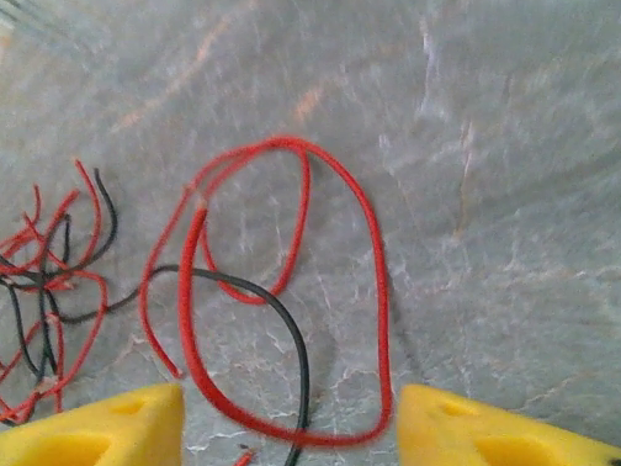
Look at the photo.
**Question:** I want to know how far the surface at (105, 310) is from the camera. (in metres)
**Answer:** About 0.272 metres.

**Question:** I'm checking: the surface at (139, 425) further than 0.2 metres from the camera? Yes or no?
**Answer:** No.

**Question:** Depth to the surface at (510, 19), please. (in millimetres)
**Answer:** About 176 millimetres.

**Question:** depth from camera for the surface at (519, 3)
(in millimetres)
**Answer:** About 175 millimetres.

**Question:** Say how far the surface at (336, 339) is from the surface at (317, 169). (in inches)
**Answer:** About 2.9 inches.

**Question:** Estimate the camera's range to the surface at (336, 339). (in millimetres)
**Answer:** About 179 millimetres.

